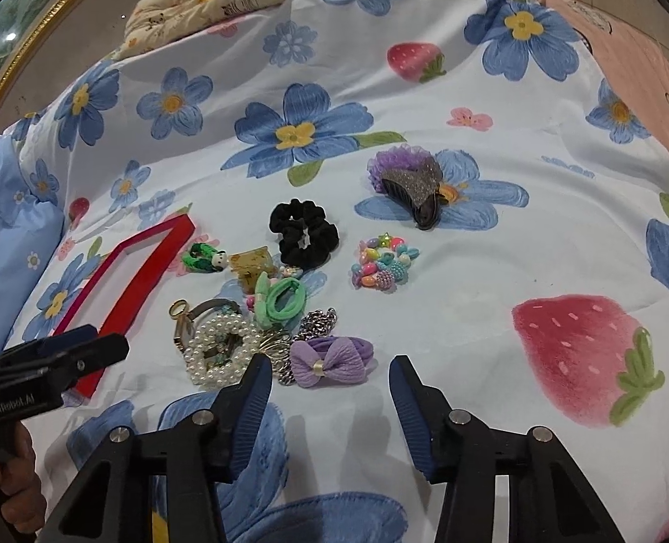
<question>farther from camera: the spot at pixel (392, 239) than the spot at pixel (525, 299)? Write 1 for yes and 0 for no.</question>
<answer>1</answer>
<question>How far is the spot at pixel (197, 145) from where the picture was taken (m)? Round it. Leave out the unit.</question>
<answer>0.55</answer>
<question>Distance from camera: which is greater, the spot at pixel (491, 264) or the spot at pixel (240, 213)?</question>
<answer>spot at pixel (240, 213)</answer>
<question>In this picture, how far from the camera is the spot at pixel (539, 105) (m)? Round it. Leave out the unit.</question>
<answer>0.36</answer>
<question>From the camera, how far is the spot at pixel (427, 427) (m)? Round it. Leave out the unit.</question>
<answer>0.07</answer>
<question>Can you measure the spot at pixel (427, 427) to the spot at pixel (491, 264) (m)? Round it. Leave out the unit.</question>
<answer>0.17</answer>
